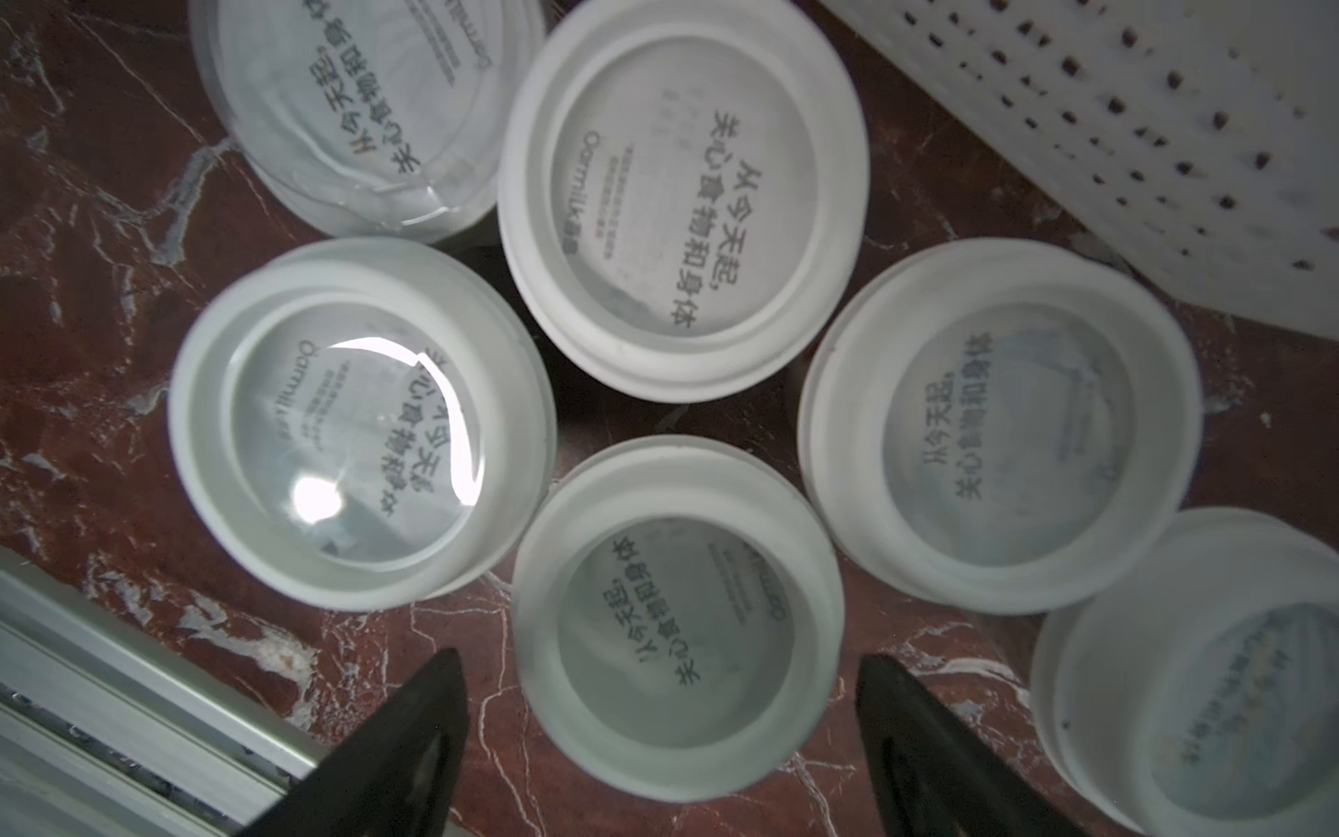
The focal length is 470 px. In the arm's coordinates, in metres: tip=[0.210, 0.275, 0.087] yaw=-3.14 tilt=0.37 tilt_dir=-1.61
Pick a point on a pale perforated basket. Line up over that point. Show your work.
Pale perforated basket: at (1160, 109)
Where the gripper would land: (659, 640)
Gap right in the image ≈ 0.092 m
Gap up in the image ≈ 0.104 m
Image right, in the arm's axes = (cos(yaw), sin(yaw)) = (cos(-3.14), sin(-3.14)) = (-1.000, -0.002)
Image up, in the arm's axes = (-sin(yaw), cos(yaw)) = (0.002, -1.000)
Move = gap right × image right + gap up × image up = 0.092 × (-1.000, -0.002) + 0.104 × (0.002, -1.000) = (-0.092, -0.104) m
Goal = tip + move = (0.210, 0.275) + (-0.092, -0.104) = (0.118, 0.171) m
Length of the move = √((-0.092)² + (-0.104)²) = 0.139 m
Lined up before the move (within 0.02 m)? 0.139 ≥ 0.02, so no
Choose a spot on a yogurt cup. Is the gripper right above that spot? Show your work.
Yogurt cup: at (365, 425)
Where the gripper would land: (659, 640)
Gap right in the image ≈ -0.063 m
Gap up in the image ≈ 0.047 m
Image right, in the arm's axes = (cos(yaw), sin(yaw)) = (cos(-3.14), sin(-3.14)) = (-1.000, -0.002)
Image up, in the arm's axes = (-sin(yaw), cos(yaw)) = (0.002, -1.000)
Move = gap right × image right + gap up × image up = -0.063 × (-1.000, -0.002) + 0.047 × (0.002, -1.000) = (0.063, -0.047) m
Goal = tip + move = (0.210, 0.275) + (0.063, -0.047) = (0.273, 0.228) m
Length of the move = √(0.063² + (-0.047)²) = 0.079 m
Lined up (within 0.02 m)? 0.079 ≥ 0.02, so no
